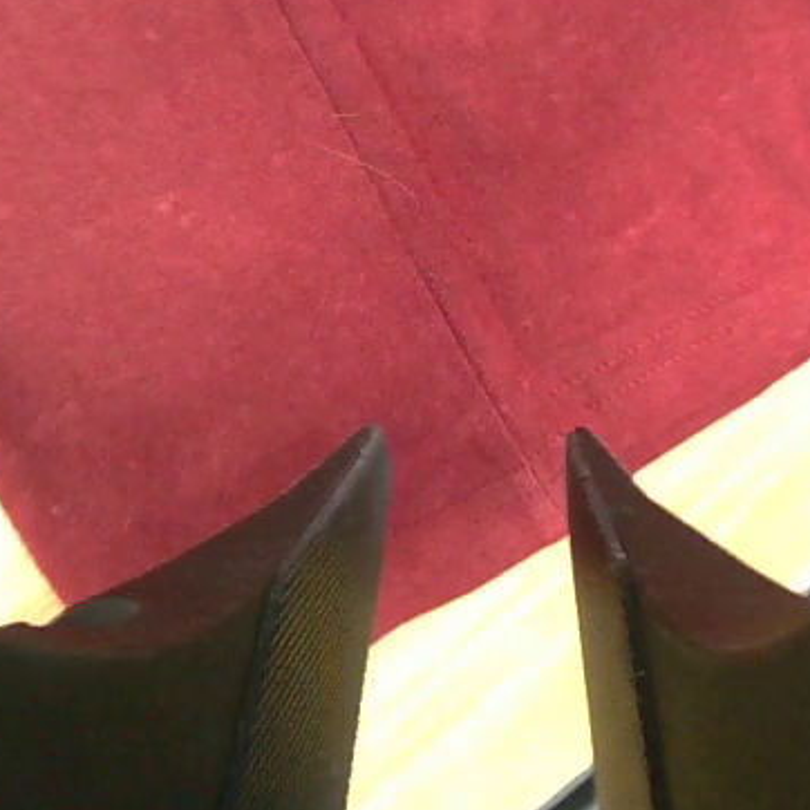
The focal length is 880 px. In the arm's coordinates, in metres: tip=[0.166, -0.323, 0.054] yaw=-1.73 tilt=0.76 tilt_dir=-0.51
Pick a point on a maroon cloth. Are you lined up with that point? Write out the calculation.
Maroon cloth: pixel (242, 124)
Spot straight below the gripper: (424, 399)
Gap right in the picture ≈ -0.033 m
Gap up in the picture ≈ 0.056 m
Picture right, in the arm's axes = (cos(yaw), sin(yaw)) = (cos(-1.73), sin(-1.73)) = (-0.159, -0.987)
Picture up, in the arm's axes = (-sin(yaw), cos(yaw)) = (0.987, -0.159)
Move = gap right × picture right + gap up × picture up = -0.033 × (-0.159, -0.987) + 0.056 × (0.987, -0.159) = (0.061, 0.024) m
New position = tip + move = (0.166, -0.323) + (0.061, 0.024) = (0.227, -0.299) m
Distance to move = √(0.061² + 0.024²) = 0.066 m
Lined up (within 0.02 m)? 0.066 ≥ 0.02, so no
